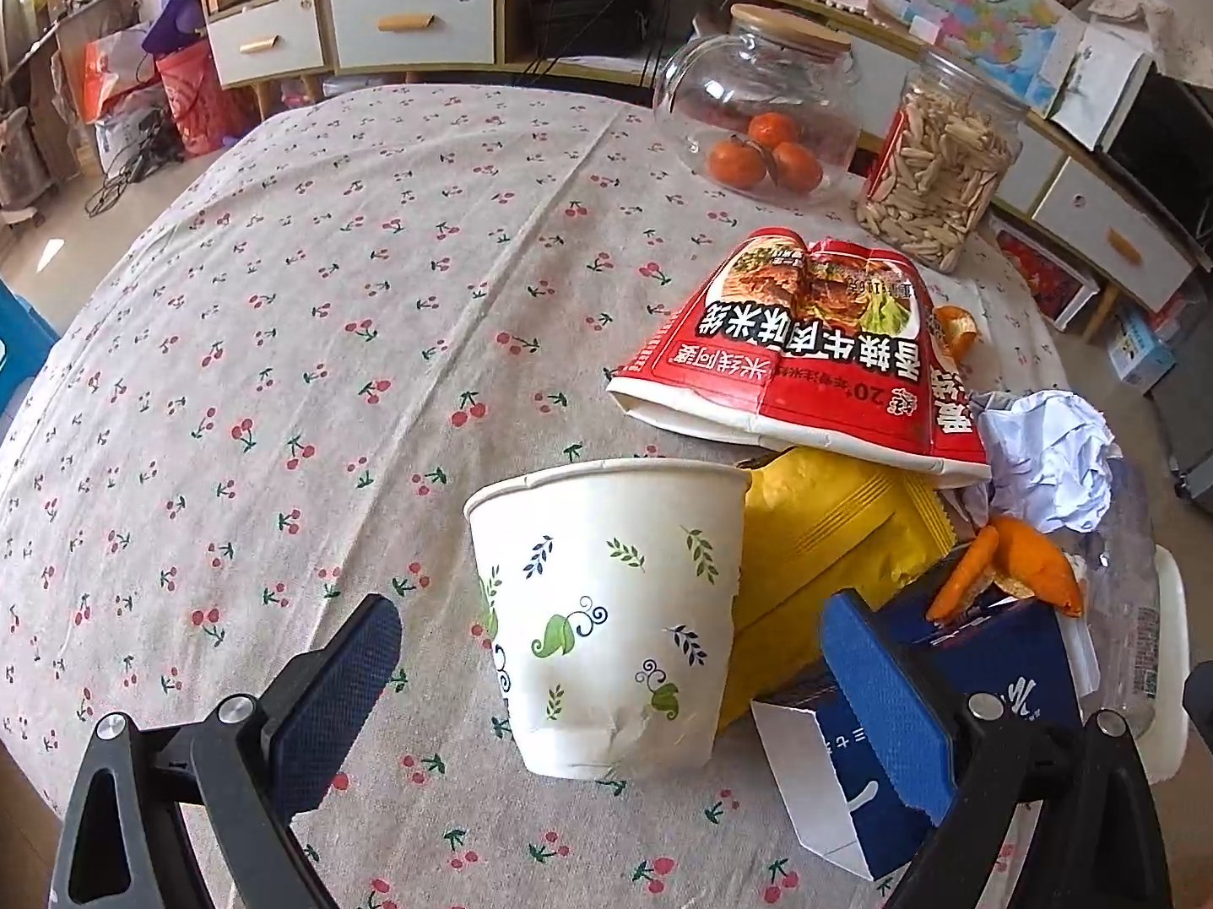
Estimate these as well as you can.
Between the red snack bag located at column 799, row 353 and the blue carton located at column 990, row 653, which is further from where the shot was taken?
red snack bag
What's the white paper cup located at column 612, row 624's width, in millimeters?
63
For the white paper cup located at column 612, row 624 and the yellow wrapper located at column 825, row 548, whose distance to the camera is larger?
yellow wrapper
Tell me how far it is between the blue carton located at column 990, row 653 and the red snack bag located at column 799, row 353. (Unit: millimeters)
117
